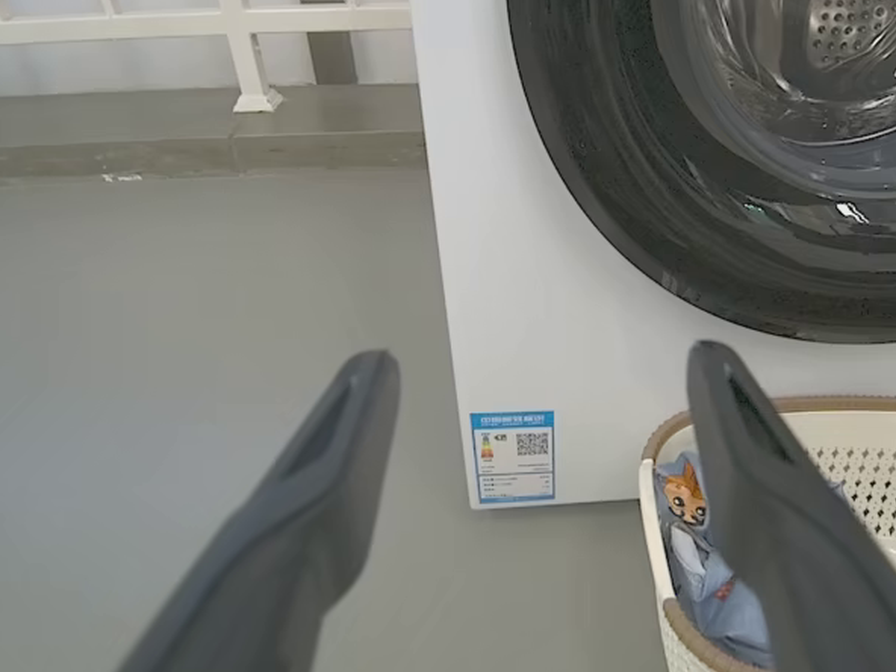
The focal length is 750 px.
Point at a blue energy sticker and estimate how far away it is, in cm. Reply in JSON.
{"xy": [509, 433], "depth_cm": 57.5}
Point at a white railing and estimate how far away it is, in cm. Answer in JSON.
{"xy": [239, 21], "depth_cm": 113.0}
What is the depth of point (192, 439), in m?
0.72
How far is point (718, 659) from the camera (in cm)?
40.5
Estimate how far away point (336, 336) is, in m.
0.85
